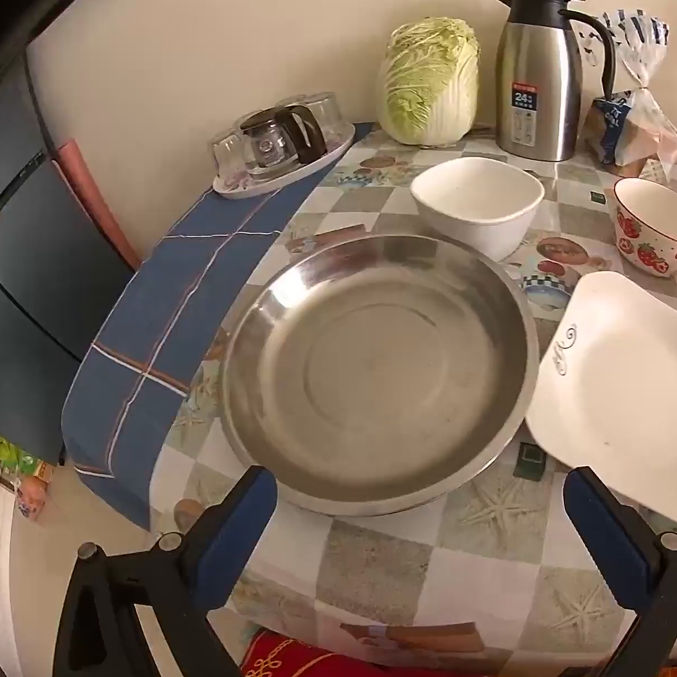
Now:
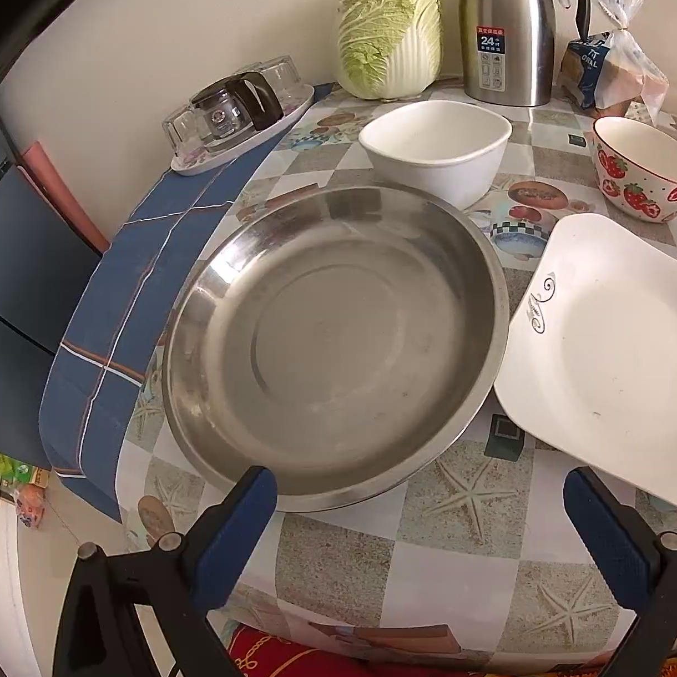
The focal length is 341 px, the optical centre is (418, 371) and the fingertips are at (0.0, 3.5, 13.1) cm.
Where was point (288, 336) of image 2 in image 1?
[341, 363]
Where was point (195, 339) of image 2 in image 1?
[251, 357]
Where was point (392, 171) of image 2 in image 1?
[437, 223]
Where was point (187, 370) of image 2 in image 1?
[243, 385]
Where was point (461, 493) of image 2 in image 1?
[492, 507]
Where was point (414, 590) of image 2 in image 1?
[447, 591]
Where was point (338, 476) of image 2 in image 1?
[383, 488]
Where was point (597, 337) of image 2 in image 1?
[609, 380]
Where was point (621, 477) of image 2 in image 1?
[625, 494]
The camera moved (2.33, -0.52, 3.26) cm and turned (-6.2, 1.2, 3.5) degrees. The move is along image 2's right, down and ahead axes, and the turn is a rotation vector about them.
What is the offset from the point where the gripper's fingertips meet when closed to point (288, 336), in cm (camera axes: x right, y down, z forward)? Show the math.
In image 1: (341, 363)
Lens distortion: too large to triangulate
Estimated depth: about 22.3 cm
Right of the camera: about -9.0 cm
Down from the camera: about -2.4 cm
From the fingertips = (right, down, depth) - fingertips = (-9.0, -2.4, 22.3) - (0.0, 3.5, 13.1) = (-9.0, -5.9, 9.2) cm
Between the fingers? no
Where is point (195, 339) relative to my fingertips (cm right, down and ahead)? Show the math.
In image 1: (251, 357)
Lens distortion: too large to triangulate
Estimated depth: about 21.5 cm
Right of the camera: about -16.7 cm
Down from the camera: about -2.4 cm
From the fingertips = (right, down, depth) - fingertips = (-16.7, -2.4, 21.5) - (0.0, 3.5, 13.1) = (-16.7, -5.9, 8.4) cm
Between the fingers? no
